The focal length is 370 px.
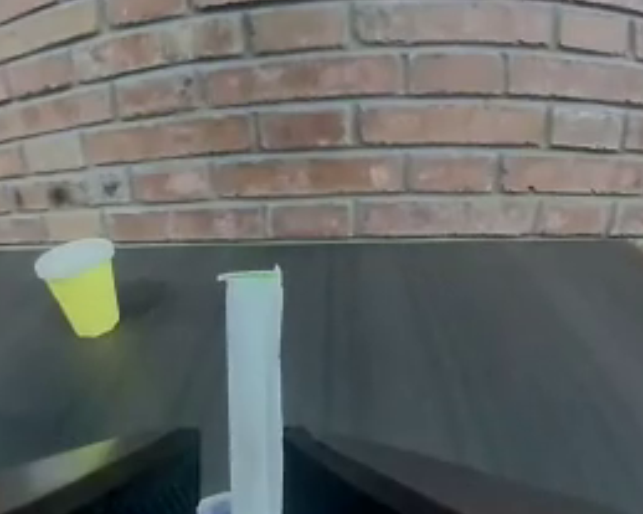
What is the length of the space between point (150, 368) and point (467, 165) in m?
0.403

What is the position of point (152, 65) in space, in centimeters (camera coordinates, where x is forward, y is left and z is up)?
(38.2, 19.3, 22.9)

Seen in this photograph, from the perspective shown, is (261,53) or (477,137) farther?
(477,137)

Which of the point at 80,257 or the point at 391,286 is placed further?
the point at 391,286

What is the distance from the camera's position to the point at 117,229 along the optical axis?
47.4cm

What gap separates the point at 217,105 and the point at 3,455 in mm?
403

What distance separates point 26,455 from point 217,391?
0.483ft

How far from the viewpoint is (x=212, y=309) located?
0.353 meters

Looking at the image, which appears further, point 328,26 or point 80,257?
point 328,26

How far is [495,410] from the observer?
0.818 feet

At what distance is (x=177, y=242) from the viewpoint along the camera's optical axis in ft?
1.584

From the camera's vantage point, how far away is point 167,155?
429 mm

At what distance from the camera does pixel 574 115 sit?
0.412 meters

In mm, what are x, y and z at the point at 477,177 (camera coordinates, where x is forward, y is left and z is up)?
(444, -189, 93)

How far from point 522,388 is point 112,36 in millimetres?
545

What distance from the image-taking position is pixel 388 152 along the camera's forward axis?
1.417 ft

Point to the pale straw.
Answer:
(256,453)

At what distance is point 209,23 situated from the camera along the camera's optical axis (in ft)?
1.197
